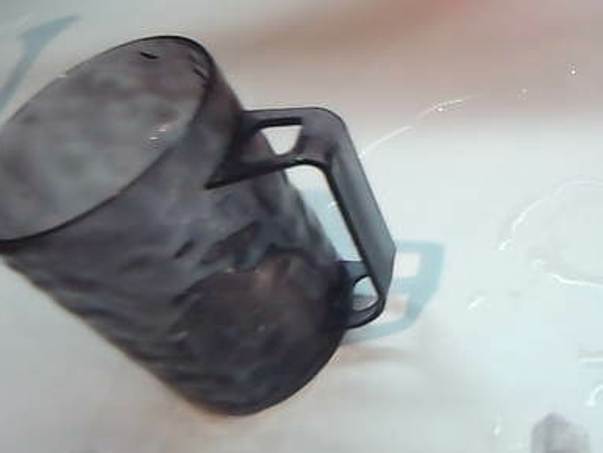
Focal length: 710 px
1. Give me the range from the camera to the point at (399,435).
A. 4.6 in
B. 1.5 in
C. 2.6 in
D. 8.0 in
D
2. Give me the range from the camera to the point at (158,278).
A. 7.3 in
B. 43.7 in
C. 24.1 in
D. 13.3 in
A
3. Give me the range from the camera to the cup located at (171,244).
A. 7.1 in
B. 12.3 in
A
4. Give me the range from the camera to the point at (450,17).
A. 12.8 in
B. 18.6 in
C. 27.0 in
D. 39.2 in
A
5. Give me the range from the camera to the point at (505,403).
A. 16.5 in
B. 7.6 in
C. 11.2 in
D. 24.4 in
B
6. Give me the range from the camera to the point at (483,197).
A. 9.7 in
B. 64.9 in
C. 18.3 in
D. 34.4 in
A
